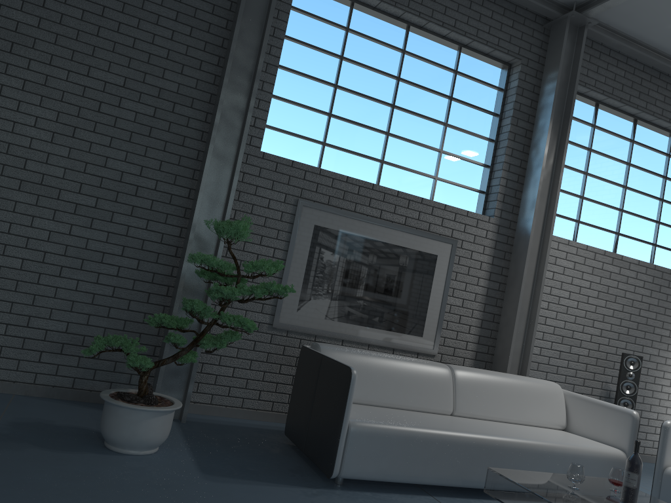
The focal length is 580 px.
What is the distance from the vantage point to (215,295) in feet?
9.81

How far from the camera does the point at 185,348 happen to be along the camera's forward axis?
10.5 feet

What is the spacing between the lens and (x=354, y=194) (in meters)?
4.70

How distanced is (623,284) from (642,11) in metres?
2.55

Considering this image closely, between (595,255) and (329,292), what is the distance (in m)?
2.82

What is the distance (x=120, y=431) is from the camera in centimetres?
301

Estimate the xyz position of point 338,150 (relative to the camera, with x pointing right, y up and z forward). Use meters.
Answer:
(0.02, 0.84, 4.86)

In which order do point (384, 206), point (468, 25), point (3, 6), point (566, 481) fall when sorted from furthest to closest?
1. point (468, 25)
2. point (384, 206)
3. point (3, 6)
4. point (566, 481)

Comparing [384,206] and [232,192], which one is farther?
[384,206]

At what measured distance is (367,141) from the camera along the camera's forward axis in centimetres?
496

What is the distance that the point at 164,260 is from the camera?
414cm

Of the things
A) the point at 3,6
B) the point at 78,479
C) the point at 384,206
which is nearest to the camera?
the point at 78,479

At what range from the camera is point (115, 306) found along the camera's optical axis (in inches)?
158

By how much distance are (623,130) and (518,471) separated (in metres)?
4.35

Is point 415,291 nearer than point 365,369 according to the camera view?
No

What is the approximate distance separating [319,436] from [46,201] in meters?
2.35

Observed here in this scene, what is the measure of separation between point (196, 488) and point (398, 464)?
1.14 m

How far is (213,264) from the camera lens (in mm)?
3002

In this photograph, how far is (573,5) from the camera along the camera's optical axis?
5206 mm

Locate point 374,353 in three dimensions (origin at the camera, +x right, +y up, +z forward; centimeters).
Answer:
(27, -70, 400)

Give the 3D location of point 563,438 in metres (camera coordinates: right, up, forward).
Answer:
(1.56, -1.28, 3.98)

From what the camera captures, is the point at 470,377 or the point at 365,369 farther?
the point at 470,377

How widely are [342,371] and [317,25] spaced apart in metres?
2.96
